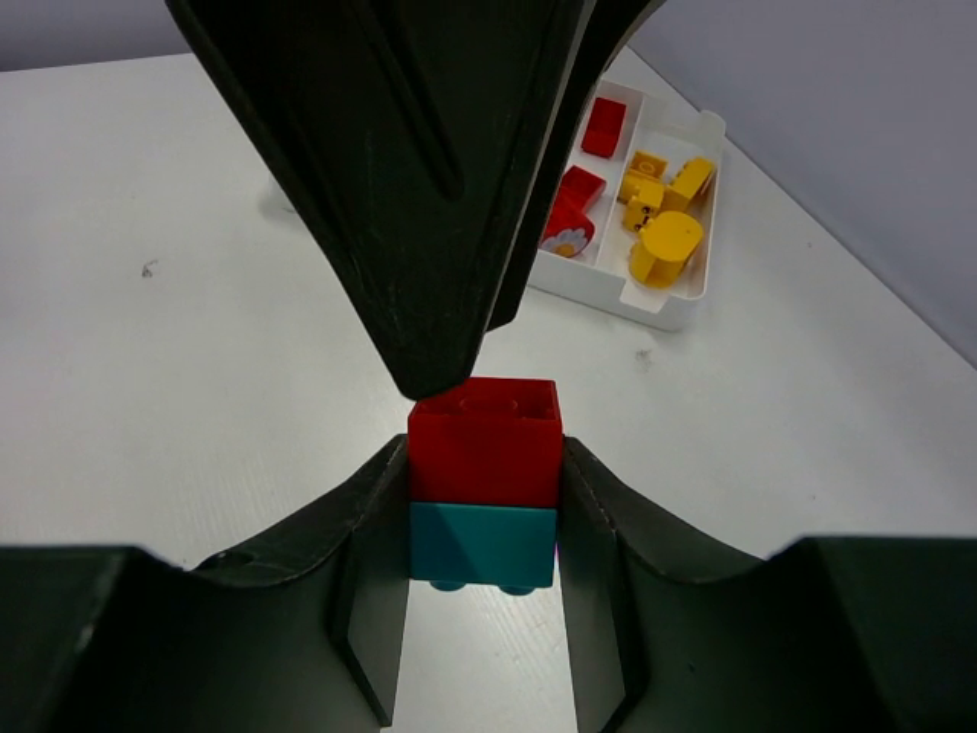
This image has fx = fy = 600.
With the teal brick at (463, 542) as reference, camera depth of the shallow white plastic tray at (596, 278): farther.
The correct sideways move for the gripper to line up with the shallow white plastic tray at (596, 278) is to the right.
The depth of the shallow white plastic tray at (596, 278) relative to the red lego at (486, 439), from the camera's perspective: farther.
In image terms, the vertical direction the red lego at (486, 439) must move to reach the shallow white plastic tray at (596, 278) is up.
